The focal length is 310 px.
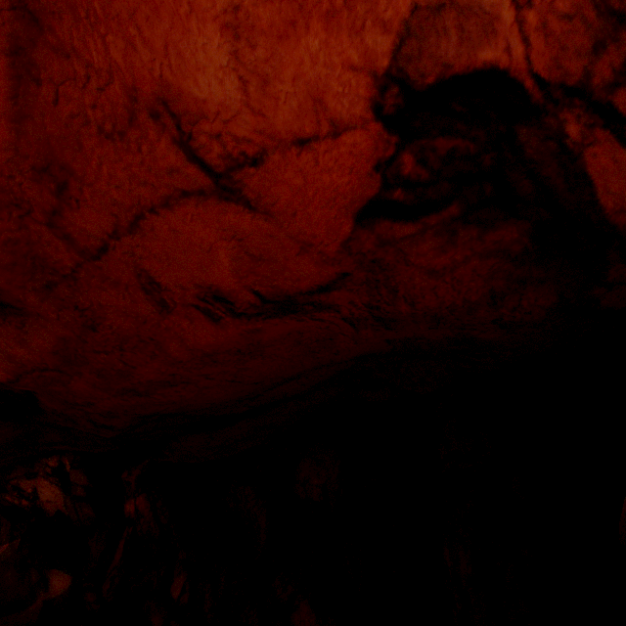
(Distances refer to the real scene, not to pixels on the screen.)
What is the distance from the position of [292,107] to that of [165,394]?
4164 mm

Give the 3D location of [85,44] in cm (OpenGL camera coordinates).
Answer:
(-163, 192, -224)

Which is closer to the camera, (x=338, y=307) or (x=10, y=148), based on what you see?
(x=10, y=148)

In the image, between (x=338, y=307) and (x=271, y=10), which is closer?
(x=271, y=10)

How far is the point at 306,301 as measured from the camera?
153 inches

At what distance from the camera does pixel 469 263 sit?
3.66 meters

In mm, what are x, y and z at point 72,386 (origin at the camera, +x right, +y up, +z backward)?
(-3207, -986, -4180)

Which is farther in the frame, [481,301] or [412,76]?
[481,301]

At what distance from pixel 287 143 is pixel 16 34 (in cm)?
191

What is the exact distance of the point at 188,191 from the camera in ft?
9.22

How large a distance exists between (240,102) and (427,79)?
1.62 m

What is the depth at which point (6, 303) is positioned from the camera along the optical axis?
3.29 metres

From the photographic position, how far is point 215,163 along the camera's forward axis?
106 inches

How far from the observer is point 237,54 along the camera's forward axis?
7.60 feet

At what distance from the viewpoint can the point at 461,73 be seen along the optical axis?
8.93 ft

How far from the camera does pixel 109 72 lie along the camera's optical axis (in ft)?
7.64

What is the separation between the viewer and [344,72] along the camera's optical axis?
2523 mm

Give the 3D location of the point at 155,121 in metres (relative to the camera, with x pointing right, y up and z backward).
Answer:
(-1.26, 1.53, -2.50)

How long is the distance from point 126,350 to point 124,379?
1.92 ft

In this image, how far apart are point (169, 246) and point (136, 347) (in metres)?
1.51

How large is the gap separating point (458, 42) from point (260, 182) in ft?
6.61

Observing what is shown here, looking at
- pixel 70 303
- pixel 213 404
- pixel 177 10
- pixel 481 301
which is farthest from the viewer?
pixel 213 404

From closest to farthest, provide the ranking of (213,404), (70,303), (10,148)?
(10,148)
(70,303)
(213,404)
